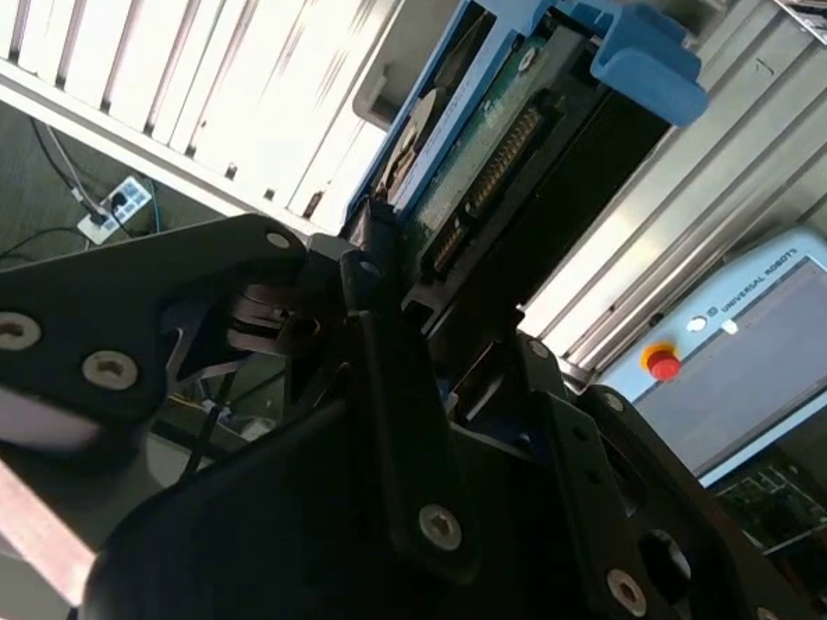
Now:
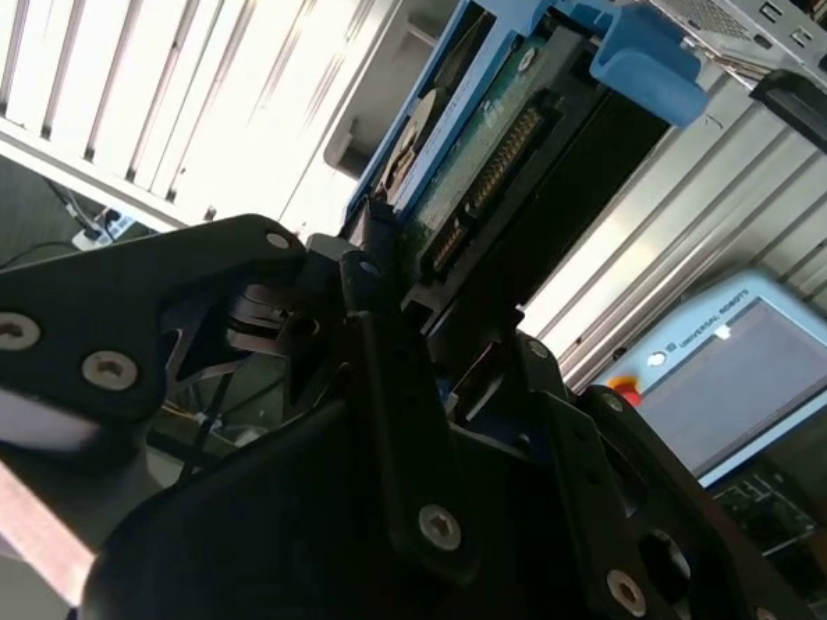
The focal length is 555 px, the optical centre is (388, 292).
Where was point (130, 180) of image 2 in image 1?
[148, 134]
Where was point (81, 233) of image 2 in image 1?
[87, 217]
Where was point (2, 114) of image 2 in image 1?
[14, 62]
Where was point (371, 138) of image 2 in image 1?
[401, 89]
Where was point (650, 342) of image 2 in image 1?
[690, 306]
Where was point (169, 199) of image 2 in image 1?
[188, 155]
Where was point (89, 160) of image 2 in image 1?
[105, 112]
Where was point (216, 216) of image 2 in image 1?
[237, 173]
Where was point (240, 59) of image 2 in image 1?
[266, 0]
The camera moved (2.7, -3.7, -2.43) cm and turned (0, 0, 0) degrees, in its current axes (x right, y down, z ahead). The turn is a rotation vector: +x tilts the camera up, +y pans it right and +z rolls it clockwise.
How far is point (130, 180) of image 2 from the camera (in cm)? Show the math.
In image 1: (148, 134)
Lens distortion: small
Corrected for the turn = (148, 134) rotated by (0, 0, 0) degrees = (148, 134)
Shift in y = 134 - 180 = -46 px
Pixels from centre = 134 - 292 = -158 px
Depth = (focal length · move down - pixels from centre · move ahead) / shift = (555 · (-3.7) - (-158) · (-2.43)) / (-46) = (-2053.5 - 383.94) / (-46) = -2437.44 / (-46) = 53.0 cm
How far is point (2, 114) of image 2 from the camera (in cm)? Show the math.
In image 1: (14, 62)
Lens distortion: small
Corrected for the turn = (14, 62) rotated by (0, 0, 0) degrees = (14, 62)
Shift in y = 62 - 114 = -52 px
Pixels from centre = 62 - 292 = -230 px
Depth = (focal length · move down - pixels from centre · move ahead) / shift = (555 · (-3.7) - (-230) · (-2.43)) / (-52) = (-2053.5 - 558.9) / (-52) = -2612.4 / (-52) = 50.2 cm
